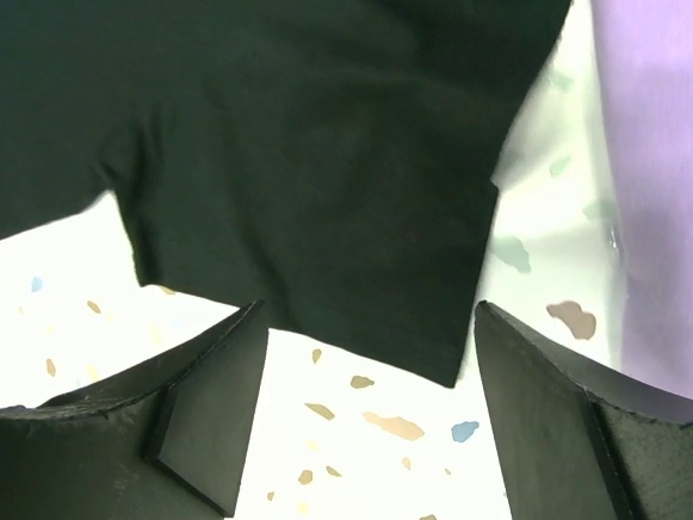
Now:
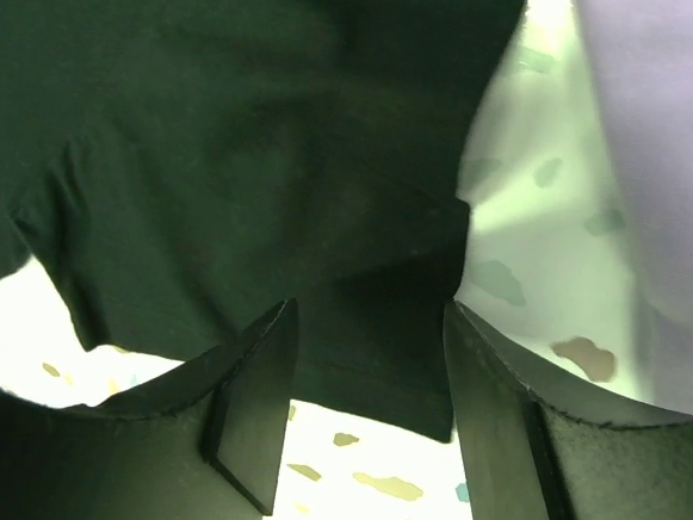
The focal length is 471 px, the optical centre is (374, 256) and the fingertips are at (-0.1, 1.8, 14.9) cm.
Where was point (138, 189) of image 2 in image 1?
[216, 148]
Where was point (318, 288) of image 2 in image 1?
[360, 246]
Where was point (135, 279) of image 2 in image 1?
[197, 227]
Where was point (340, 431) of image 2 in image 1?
[358, 374]
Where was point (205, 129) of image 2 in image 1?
[289, 104]
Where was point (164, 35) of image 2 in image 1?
[267, 24]
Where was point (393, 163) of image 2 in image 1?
[443, 150]
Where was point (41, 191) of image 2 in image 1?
[128, 141]
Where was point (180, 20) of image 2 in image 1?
[284, 15]
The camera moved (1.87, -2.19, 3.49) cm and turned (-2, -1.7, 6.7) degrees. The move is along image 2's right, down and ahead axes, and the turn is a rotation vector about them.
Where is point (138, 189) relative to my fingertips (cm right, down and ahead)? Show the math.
Same point in image 1: (216, 148)
Lens distortion: small
Without the rotation = (216, 148) rotated by (2, 1.7, -6.7) degrees = (218, 150)
Disparity in x = 218 - 138 = 80 px
Pixels from centre = 218 - 374 = -156 px
Depth = (focal length * move right - pixels from centre * move ahead) / disparity = (471 * 1.87 - (-156) * 3.49) / 80 = (880.77 - (-544.44)) / 80 = 1425.21 / 80 = 17.8 cm
Right of the camera = (x - centre x) * depth / focal length = (138 - 374) * 17.8 / 471 = -8.9 cm
Down from the camera = (y - centre y) * depth / focal length = (189 - 256) * 17.8 / 471 = -2.5 cm
From the fingertips = (right, down, depth) - fingertips = (-8.9, -2.5, 17.8) - (-0.1, 1.8, 14.9) = (-8.8, -4.3, 2.9) cm
If I closed now, would that point be between the fingertips? no
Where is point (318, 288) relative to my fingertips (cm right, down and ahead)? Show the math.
Same point in image 1: (360, 246)
Lens distortion: small
Without the rotation = (360, 246) rotated by (2, 1.7, -6.7) degrees = (372, 230)
Disparity in y = 230 - 288 = -58 px
Pixels from centre = 230 - 256 = -26 px
Depth = (focal length * move down - pixels from centre * move ahead) / disparity = (471 * (-2.19) - (-26) * 3.49) / (-58) = (-1031.49 - (-90.74)) / (-58) = -940.75 / (-58) = 16.2 cm
Right of the camera = (x - centre x) * depth / focal length = (318 - 374) * 16.2 / 471 = -1.9 cm
Down from the camera = (y - centre y) * depth / focal length = (288 - 256) * 16.2 / 471 = 1.1 cm
From the fingertips = (right, down, depth) - fingertips = (-1.9, 1.1, 16.2) - (-0.1, 1.8, 14.9) = (-1.8, -0.7, 1.3) cm
If I closed now, would that point be between the fingertips? maybe
